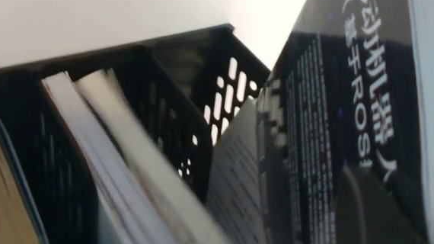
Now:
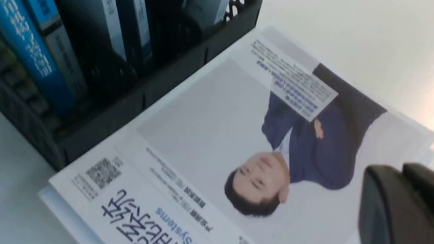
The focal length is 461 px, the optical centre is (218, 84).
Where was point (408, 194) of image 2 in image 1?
on the gripper
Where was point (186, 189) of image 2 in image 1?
out of view
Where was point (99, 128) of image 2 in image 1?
out of view
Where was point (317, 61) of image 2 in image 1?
out of view
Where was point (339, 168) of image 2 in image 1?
out of view
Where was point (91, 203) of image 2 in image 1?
out of view
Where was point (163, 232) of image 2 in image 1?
out of view
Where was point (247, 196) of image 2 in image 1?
out of view
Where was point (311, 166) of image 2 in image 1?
out of view
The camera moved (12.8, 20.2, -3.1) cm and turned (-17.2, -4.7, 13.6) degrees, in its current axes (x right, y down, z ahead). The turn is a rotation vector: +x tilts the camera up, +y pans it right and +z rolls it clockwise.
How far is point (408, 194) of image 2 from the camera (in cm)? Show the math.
Same point in image 1: it moves with the camera, so can't triangulate
Depth by eye ≈ 9.3 cm
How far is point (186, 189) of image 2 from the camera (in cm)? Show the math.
Same point in image 1: out of view, so can't triangulate
Depth by eye ≈ 39.8 cm
